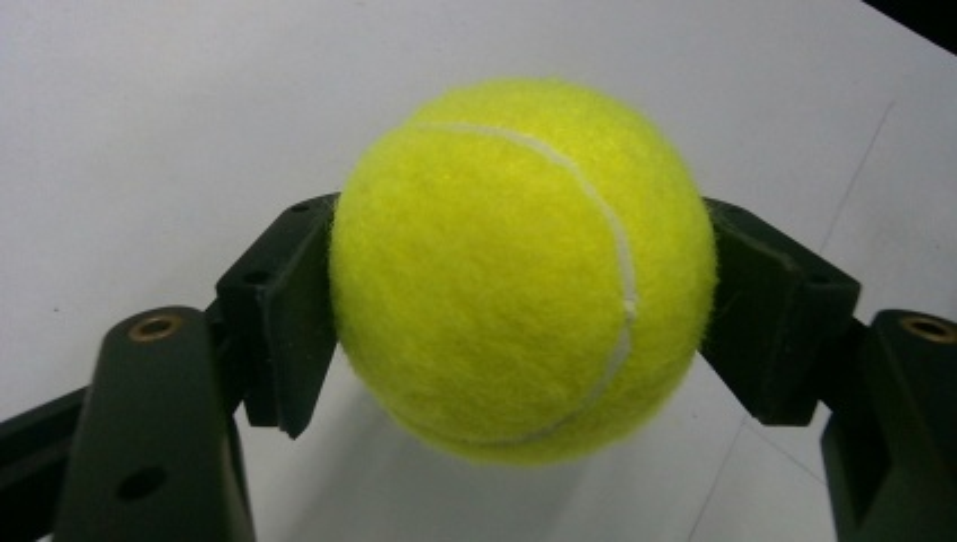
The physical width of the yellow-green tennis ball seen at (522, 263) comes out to 6.7 cm.
